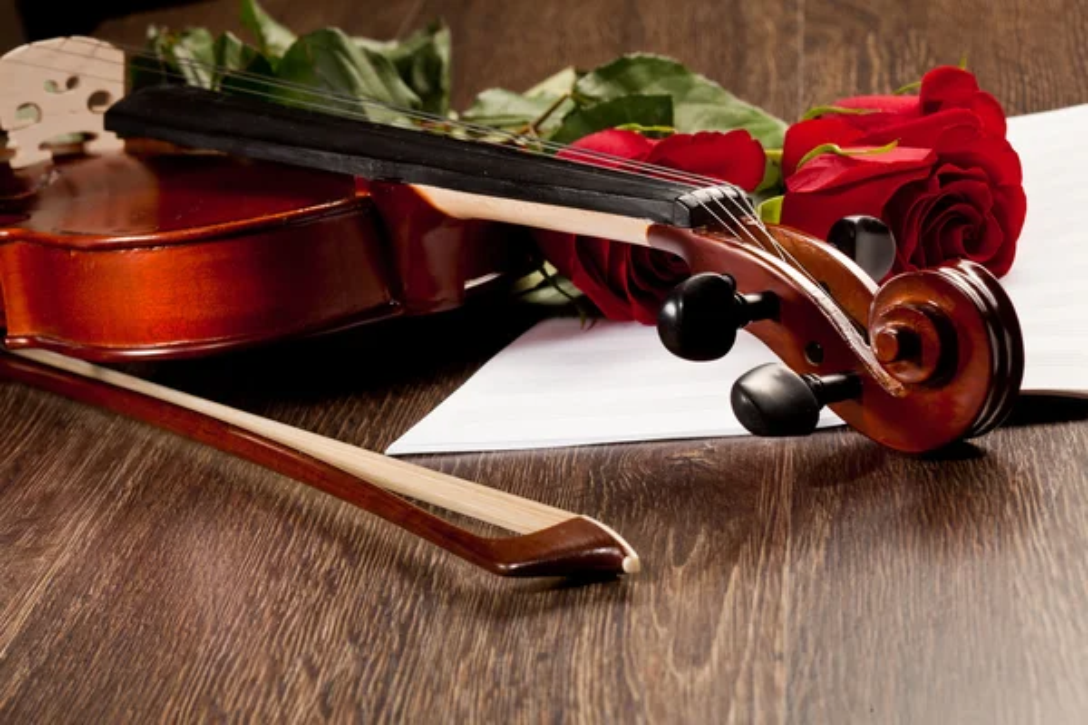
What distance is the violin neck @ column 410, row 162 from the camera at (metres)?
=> I'd estimate 0.696m.
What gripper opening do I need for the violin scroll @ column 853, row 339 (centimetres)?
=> Around 4.4cm, I'd say.
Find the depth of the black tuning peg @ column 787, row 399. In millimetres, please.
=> That's 570mm.
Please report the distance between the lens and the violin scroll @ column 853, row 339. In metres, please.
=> It's roughly 0.584m from the lens.
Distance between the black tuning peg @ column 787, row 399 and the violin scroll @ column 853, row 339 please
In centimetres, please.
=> That's roughly 2.7cm.
